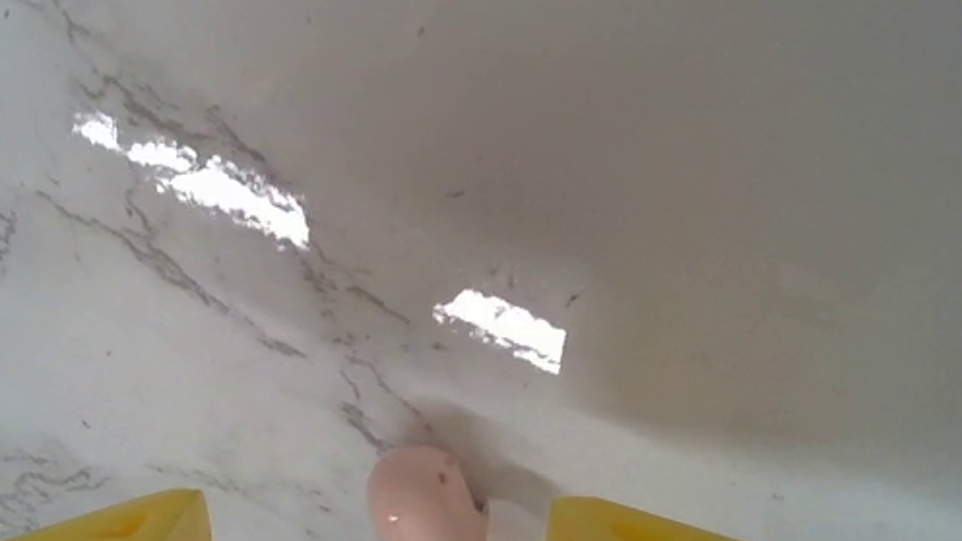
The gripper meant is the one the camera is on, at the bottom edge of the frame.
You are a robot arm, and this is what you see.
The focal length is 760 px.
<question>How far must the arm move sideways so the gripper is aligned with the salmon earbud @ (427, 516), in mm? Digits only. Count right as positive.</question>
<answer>+6</answer>
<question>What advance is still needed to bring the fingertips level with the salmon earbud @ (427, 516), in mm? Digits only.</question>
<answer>9</answer>
